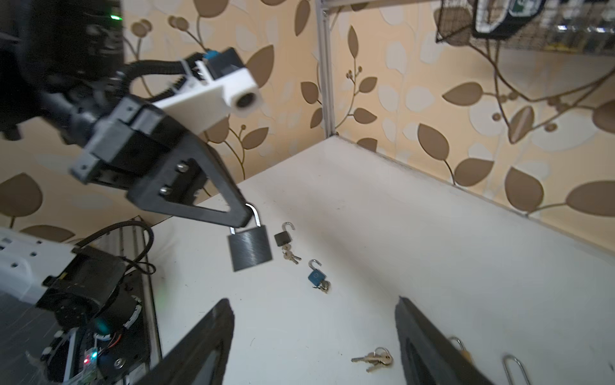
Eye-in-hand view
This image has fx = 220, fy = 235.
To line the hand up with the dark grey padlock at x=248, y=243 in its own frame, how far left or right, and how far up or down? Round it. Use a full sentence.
The sideways and vertical offset from the gripper's axis to the dark grey padlock at x=248, y=243 is 0.05 m to the left and 0.03 m down.
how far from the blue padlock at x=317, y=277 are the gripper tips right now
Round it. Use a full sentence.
The straight-line distance between the gripper tips and the blue padlock at x=317, y=277 is 0.34 m.
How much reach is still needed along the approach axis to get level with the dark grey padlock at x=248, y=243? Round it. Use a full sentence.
Projected onto the approach axis, the distance from the fingertips to the dark grey padlock at x=248, y=243 comes to 0.07 m.
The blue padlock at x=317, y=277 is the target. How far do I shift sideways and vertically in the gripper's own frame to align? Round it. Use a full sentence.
To line the gripper up with the blue padlock at x=317, y=277 in its own frame, it should move 0.01 m to the right and 0.24 m down.
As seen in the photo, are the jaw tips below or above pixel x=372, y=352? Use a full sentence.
In the photo, the jaw tips are above pixel x=372, y=352.
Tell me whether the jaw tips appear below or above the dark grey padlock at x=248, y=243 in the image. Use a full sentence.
In the image, the jaw tips are below the dark grey padlock at x=248, y=243.
